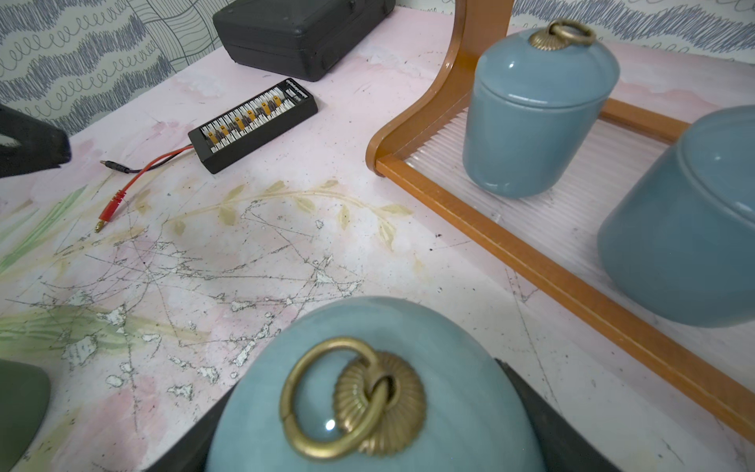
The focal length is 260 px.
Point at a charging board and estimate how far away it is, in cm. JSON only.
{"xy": [253, 122], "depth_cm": 30.5}
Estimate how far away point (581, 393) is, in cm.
14.8
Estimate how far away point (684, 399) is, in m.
0.14
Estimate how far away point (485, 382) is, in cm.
6.7
